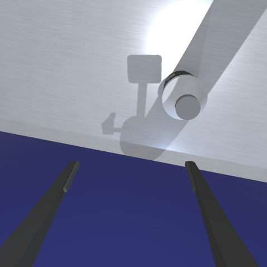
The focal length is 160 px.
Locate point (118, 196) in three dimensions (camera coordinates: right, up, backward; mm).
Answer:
(-60, -271, -700)

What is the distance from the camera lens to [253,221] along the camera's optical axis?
633 mm

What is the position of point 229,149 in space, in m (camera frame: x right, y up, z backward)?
(0.235, -0.039, -0.372)

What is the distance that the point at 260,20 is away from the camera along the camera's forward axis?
260 mm

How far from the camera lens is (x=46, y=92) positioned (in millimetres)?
407

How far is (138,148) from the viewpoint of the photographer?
0.421 m

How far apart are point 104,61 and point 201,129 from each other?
10.38 inches

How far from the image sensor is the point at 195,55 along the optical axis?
305mm

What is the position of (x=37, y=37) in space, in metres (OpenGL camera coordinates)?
(-0.198, 0.201, -0.356)

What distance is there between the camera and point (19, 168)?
80.4cm

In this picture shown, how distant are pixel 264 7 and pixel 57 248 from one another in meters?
0.765

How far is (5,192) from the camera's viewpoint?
2.234 feet

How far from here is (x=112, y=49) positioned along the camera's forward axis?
333 millimetres

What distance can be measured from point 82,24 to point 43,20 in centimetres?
8.2

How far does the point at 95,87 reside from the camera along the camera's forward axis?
376mm
